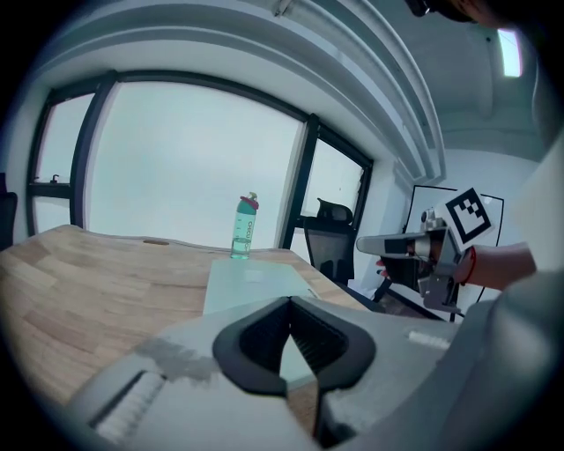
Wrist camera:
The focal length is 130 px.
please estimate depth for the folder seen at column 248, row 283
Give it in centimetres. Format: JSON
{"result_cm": 29.0}
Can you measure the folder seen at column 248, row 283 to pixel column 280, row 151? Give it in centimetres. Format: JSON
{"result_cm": 95.1}
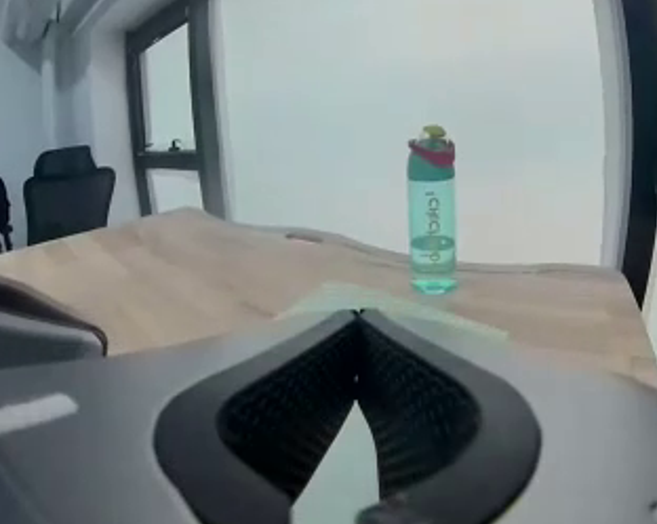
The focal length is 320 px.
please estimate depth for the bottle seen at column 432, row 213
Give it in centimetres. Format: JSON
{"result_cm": 46.1}
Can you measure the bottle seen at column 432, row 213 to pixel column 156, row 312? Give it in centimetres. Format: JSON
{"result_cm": 47.7}
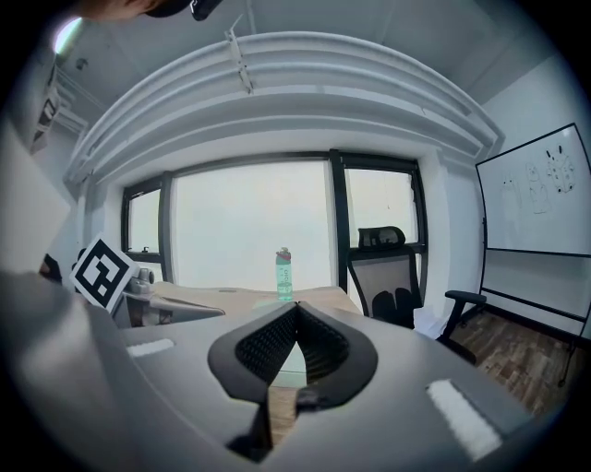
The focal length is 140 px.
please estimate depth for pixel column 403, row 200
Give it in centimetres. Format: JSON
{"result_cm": 111.5}
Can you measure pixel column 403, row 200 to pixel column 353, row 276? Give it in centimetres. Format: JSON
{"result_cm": 93.6}
